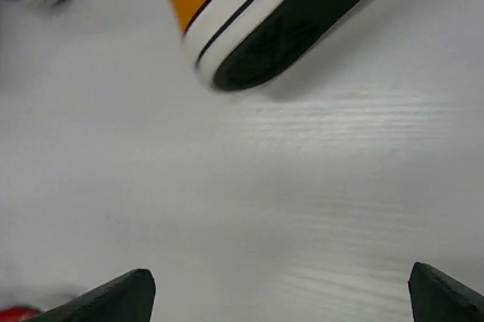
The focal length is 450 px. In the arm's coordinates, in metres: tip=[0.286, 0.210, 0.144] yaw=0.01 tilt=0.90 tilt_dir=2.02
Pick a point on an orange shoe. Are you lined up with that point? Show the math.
Orange shoe: at (255, 5)
Going straight down, the gripper lands at: (385, 236)
Error right in the image ≈ -0.037 m
Error up in the image ≈ 0.108 m
Image right, in the arm's axes = (cos(yaw), sin(yaw)) = (cos(0.01), sin(0.01)) = (1.000, 0.010)
Image up, in the arm's axes = (-sin(yaw), cos(yaw)) = (-0.010, 1.000)
Move = error right · image right + error up · image up = -0.037 · (1.000, 0.010) + 0.108 · (-0.010, 1.000) = (-0.038, 0.108) m
Goal = tip + move = (0.286, 0.210) + (-0.038, 0.108) = (0.248, 0.318) m
Distance to move = √((-0.038)² + 0.108²) = 0.114 m
Lined up (within 0.02 m)? 0.114 ≥ 0.02, so no
